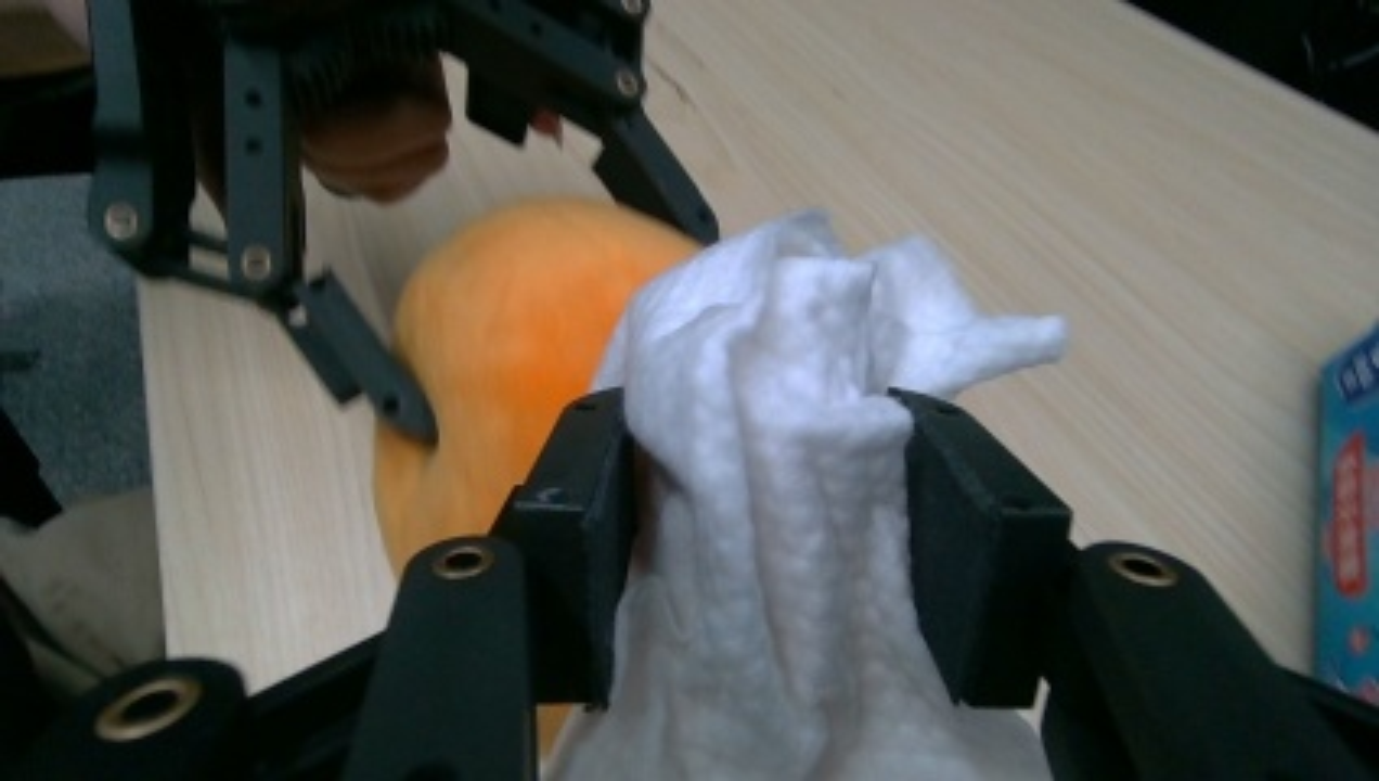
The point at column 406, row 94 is 10.2 cm above the table.
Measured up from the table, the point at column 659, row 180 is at 10.1 cm.
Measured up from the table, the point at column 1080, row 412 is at 0.0 cm.
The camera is 20.1 cm above the table.
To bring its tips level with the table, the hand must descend 10.9 cm.
